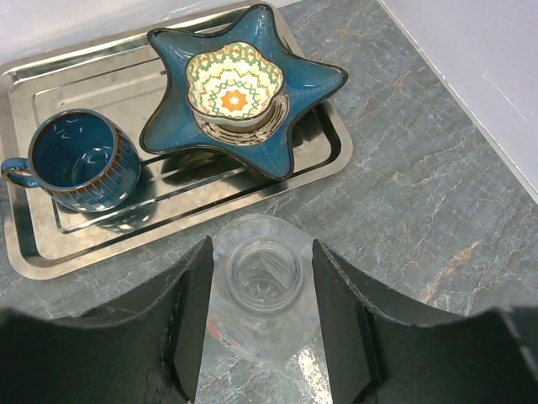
Query: how far sideways is the tray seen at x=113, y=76 from the tool tip
Answer in cm.
Result: left: 17.5 centimeters
Query: Left or right of the claw is the blue mug?
Result: left
Query: Along the approach direction, how far must the gripper still advance to reach the tray (cm)?
Result: 27.8 centimeters
